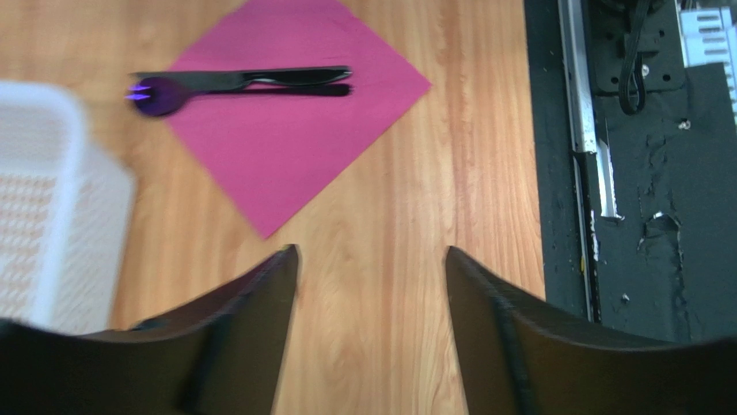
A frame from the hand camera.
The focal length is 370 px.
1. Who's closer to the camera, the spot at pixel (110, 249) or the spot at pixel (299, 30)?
spot at pixel (110, 249)
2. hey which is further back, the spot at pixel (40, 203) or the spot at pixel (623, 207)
spot at pixel (40, 203)
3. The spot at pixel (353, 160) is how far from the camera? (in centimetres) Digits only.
33.0
